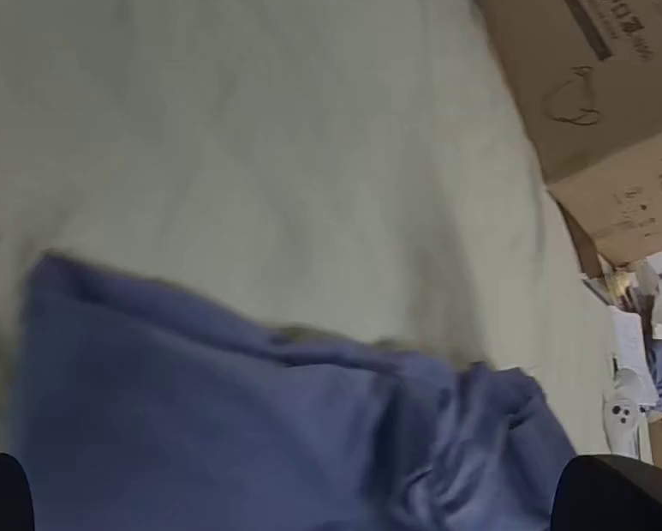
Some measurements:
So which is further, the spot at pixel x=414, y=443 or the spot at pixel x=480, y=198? The spot at pixel x=480, y=198.
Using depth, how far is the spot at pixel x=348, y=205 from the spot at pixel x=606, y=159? 25.7 inches.
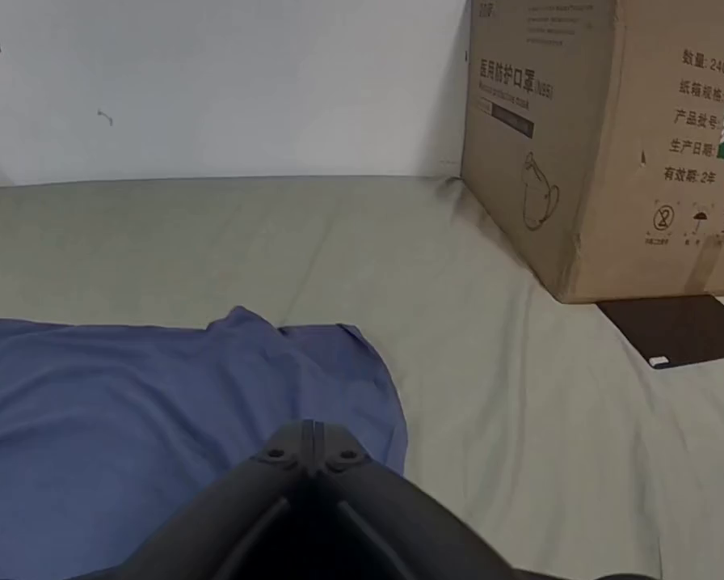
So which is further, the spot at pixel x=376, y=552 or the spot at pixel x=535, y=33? The spot at pixel x=535, y=33.
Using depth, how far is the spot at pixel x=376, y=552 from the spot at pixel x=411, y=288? 23.6 inches.
